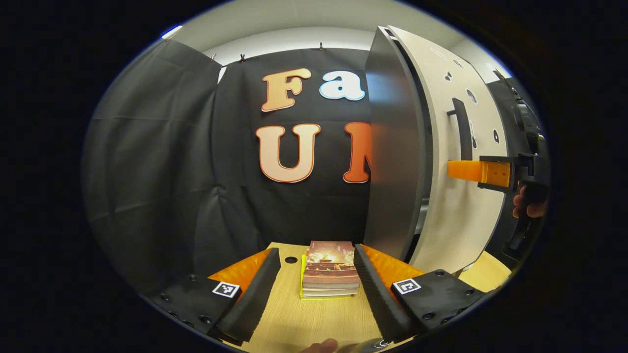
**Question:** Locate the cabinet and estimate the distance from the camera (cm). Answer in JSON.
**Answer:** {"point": [397, 147], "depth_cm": 32.9}

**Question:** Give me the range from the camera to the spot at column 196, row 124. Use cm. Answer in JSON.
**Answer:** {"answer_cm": 63.7}

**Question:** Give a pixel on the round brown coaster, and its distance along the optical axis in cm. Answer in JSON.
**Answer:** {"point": null, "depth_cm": null}

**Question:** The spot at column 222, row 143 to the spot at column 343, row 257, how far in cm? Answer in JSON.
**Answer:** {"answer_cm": 87.5}

